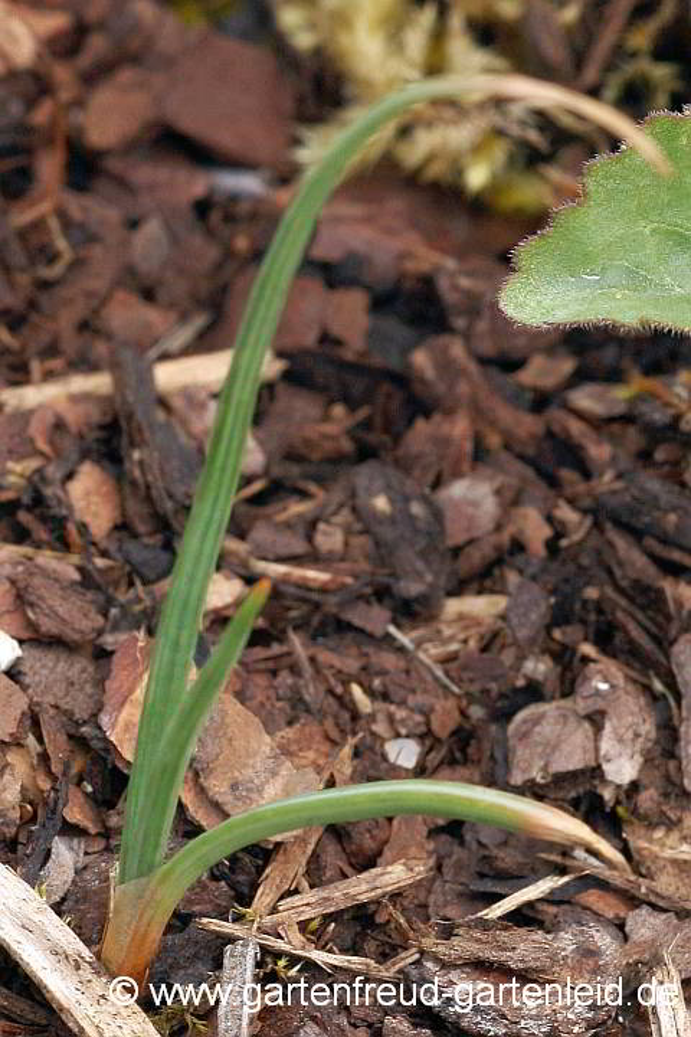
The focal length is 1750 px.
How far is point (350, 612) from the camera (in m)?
0.21
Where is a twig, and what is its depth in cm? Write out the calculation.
Pixel: (301, 952)
Endpoints: (196, 922), (393, 975)
Span in pixels = √((393 − 196)² + (975 − 922)²) = 204 px
True span ≈ 2.1 cm
Distance = focal length × true span / span in pixels = 1750 × 2.1 / 204 = 18.0 cm
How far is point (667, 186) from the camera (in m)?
0.18
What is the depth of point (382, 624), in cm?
21.3
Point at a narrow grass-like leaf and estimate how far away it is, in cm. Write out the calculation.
Pixel: (241, 415)
Endpoints: (120, 876), (442, 81)
Span in pixels = √((442 − 120)² + (876 − 81)²) = 858 px
True span ≈ 8.0 cm
Distance = focal length × true span / span in pixels = 1750 × 8.0 / 858 = 16.3 cm
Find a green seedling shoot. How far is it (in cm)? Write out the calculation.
Pixel: (195, 572)
Endpoints: (144, 975), (418, 82)
Span in pixels = √((418 − 144)² + (975 − 82)²) = 934 px
True span ≈ 8.6 cm
Distance = focal length × true span / span in pixels = 1750 × 8.6 / 934 = 16.1 cm
